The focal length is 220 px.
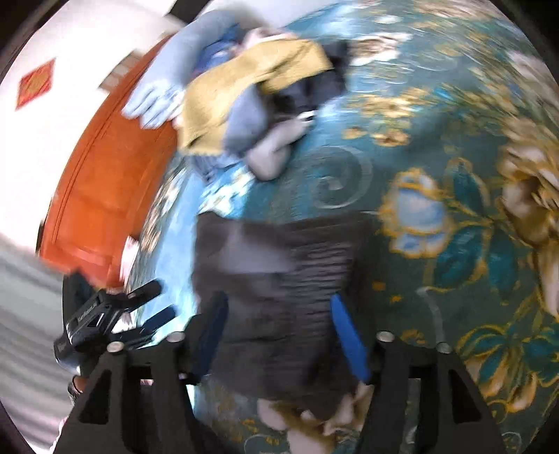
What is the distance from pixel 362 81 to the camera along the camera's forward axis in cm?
25.6

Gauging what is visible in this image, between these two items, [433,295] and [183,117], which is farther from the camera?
[183,117]

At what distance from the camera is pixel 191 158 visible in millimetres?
415

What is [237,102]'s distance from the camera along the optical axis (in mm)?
283

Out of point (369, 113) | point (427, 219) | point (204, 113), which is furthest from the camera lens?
point (204, 113)

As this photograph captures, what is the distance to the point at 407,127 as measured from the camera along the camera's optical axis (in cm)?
18.7

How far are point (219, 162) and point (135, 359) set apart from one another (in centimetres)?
39.4

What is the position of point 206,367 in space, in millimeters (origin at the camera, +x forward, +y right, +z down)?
(71, -29, 50)

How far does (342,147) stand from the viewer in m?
0.247

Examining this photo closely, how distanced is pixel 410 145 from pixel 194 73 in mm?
937

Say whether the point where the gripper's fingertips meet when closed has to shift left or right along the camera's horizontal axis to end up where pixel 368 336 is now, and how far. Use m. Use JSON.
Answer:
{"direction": "right", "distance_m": 0.035}

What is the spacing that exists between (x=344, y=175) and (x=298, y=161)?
9.0cm

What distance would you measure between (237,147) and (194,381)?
301mm

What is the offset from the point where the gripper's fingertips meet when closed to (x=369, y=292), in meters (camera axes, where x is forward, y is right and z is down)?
(0.041, 0.077, 0.009)

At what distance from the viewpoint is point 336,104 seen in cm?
28.2

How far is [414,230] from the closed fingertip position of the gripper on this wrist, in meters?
0.128

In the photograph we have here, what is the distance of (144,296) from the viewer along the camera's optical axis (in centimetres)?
21.2

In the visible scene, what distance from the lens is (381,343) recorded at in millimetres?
69

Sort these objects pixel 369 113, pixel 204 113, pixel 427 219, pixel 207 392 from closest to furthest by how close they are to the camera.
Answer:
pixel 427 219 < pixel 369 113 < pixel 207 392 < pixel 204 113

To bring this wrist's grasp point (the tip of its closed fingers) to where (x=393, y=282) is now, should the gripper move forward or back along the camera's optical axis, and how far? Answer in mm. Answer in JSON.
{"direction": "forward", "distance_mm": 30}

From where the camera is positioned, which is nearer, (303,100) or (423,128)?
(423,128)

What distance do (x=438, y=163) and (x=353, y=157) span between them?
4.07 inches

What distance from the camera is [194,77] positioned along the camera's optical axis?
674 millimetres

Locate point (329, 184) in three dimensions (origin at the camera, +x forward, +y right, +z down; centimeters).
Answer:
(24.4, 5.9, -6.6)

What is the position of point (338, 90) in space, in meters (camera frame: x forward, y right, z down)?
(0.277, 0.096, -0.243)

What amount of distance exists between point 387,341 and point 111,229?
118.1cm

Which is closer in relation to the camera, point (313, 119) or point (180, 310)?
point (313, 119)
